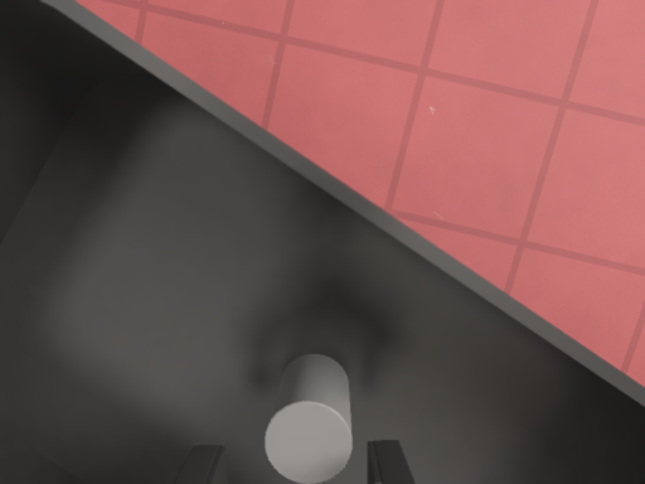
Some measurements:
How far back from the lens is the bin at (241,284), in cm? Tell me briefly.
Somewhere near 16.0 cm.
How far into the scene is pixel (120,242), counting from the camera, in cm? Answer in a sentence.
It's about 16.0 cm away.
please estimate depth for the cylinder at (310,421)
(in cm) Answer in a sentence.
That's 12.5 cm.
